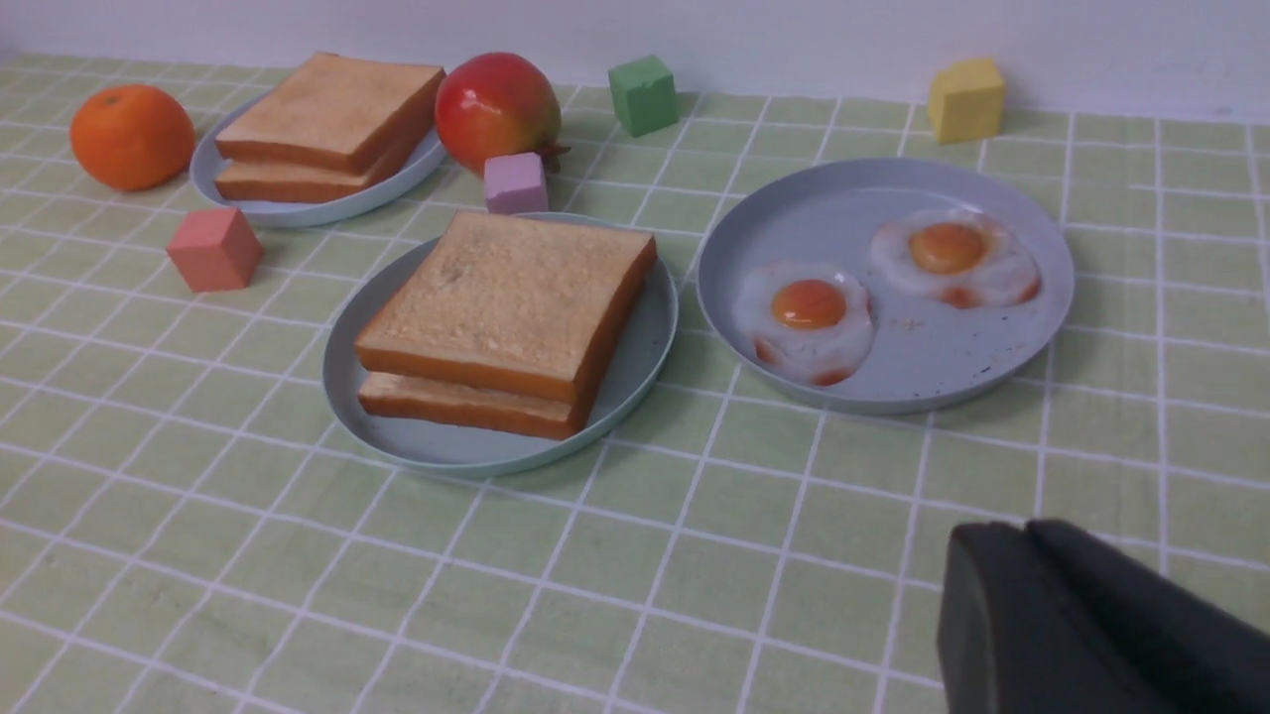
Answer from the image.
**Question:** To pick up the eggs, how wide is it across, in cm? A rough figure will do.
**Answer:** roughly 7 cm

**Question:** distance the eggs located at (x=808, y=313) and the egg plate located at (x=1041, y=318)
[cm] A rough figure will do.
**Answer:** roughly 11 cm

